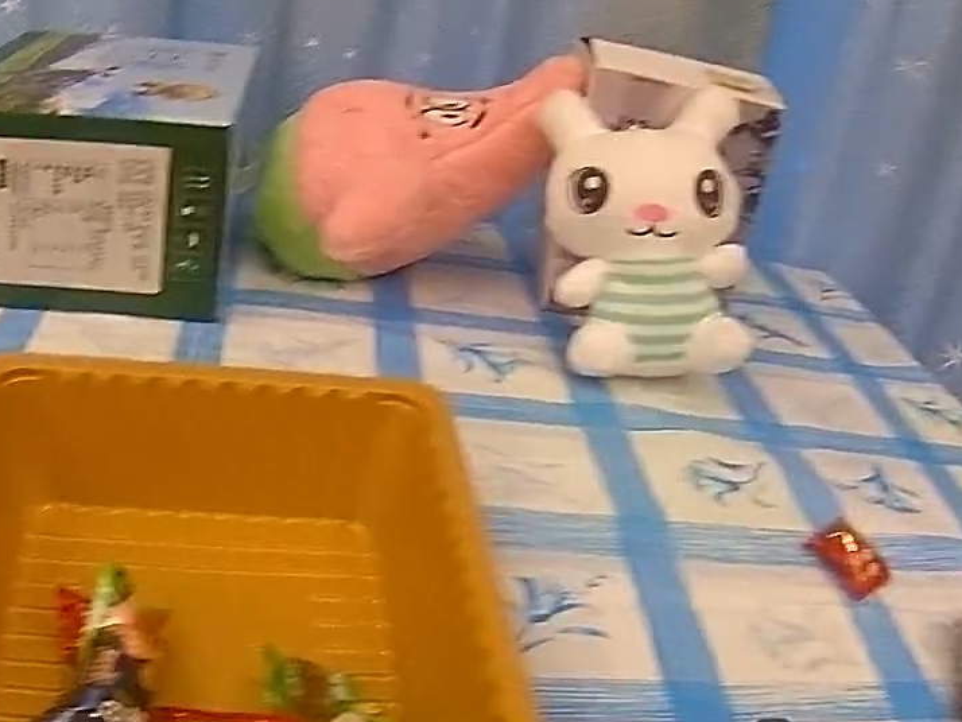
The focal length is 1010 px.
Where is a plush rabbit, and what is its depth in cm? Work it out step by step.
Position in the image: (643, 202)
Opposite edges: (639, 128), (653, 376)
Size in the image = sqrt((653 - 639)**2 + (376 - 128)**2) = 248 px
Physical size ~ 15.7 cm
Depth = focal length * physical size / size in the image = 1010 * 15.7 / 248 = 63.9 cm
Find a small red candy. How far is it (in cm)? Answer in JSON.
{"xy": [852, 561], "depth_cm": 50.0}
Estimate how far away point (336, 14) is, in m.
0.839
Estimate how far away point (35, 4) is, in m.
0.839
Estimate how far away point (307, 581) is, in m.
0.439
